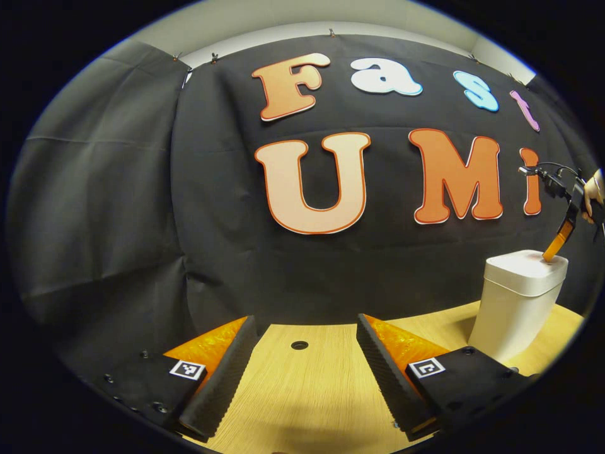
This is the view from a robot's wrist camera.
depth of point x=278, y=150: 57.3cm
point x=464, y=202 camera range: 48.1cm
lens-to-point x=421, y=280 distance: 58.6cm
range offset point x=230, y=306 behind point x=409, y=168: 9.4cm
point x=155, y=198 compared to point x=299, y=376, nearer: point x=299, y=376
